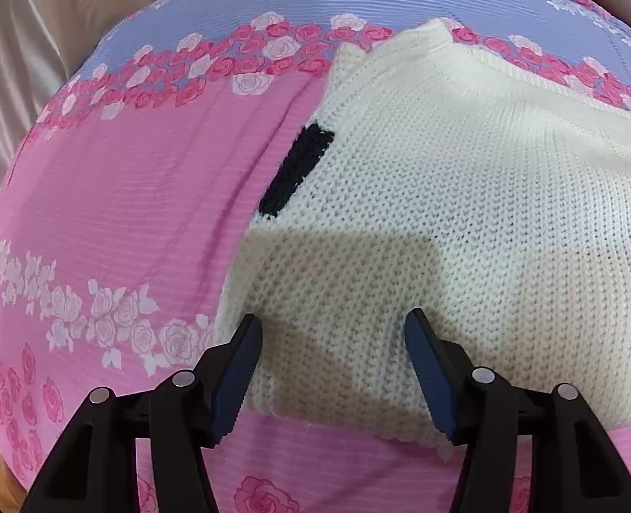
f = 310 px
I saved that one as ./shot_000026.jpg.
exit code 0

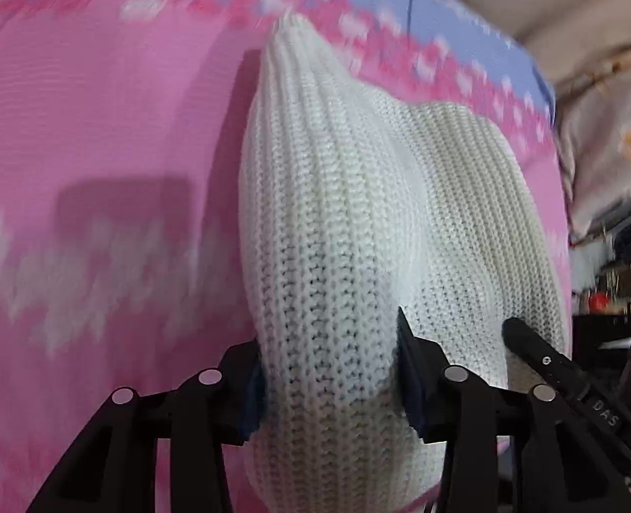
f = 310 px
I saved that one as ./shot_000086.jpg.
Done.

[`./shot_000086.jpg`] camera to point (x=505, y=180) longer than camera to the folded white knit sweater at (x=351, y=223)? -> Yes.
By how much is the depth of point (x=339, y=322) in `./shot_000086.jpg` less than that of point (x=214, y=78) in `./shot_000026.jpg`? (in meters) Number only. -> 0.146
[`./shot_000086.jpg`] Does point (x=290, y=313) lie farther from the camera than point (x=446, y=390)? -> Yes.
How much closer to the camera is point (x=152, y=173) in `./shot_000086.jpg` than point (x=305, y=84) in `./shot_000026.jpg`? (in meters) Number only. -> 0.052
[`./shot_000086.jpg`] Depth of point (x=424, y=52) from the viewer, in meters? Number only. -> 0.319
